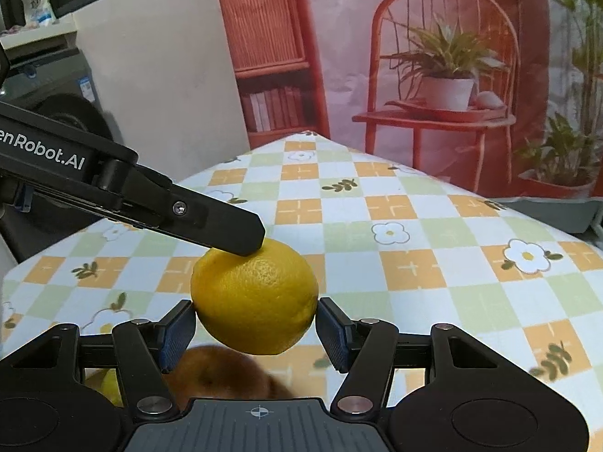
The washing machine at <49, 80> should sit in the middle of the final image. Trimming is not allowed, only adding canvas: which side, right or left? Left
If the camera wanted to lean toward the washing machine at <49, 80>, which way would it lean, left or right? Left
